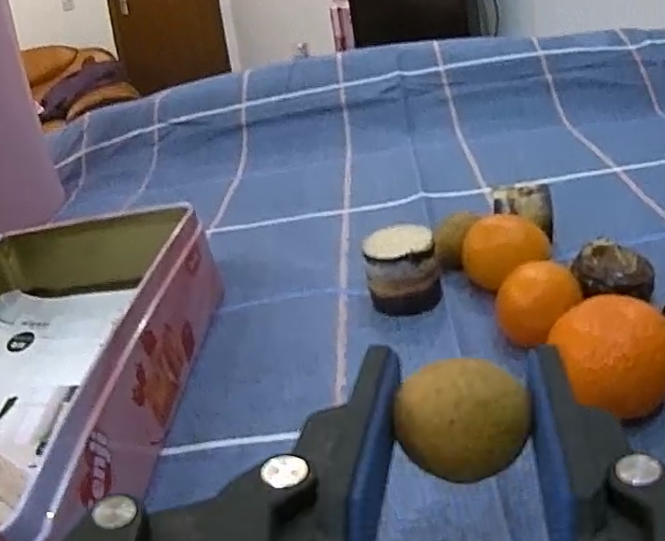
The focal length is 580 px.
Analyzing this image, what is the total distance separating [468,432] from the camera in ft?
0.322

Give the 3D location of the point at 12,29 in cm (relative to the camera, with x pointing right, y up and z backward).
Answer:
(-29.8, 19.8, -41.9)

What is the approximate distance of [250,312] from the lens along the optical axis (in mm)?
278

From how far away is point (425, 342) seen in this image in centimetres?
23.2

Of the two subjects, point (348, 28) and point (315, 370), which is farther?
point (348, 28)

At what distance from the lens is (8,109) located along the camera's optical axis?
1.381ft

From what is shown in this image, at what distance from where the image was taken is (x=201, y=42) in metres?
4.211

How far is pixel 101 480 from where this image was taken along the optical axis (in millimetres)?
167

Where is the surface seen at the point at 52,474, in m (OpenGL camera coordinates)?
(-0.085, -0.059, -0.146)

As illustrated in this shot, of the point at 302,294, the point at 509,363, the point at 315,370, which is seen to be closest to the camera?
the point at 509,363

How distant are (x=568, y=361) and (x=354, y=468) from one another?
0.359 ft

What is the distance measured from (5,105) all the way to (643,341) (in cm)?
48.6

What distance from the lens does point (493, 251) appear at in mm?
239

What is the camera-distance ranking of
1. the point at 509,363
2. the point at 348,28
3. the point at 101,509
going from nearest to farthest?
the point at 101,509
the point at 509,363
the point at 348,28

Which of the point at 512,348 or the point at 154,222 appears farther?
the point at 154,222

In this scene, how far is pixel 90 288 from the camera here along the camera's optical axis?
325 mm

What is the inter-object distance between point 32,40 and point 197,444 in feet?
14.314

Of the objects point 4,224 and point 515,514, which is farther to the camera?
point 4,224

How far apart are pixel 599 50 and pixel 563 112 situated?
3.06 inches

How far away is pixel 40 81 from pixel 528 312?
13.074 feet

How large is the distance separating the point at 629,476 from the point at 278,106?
0.456 meters

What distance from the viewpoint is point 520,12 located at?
1539 mm

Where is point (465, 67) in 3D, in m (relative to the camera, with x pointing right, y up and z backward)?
(0.111, 0.175, -0.460)
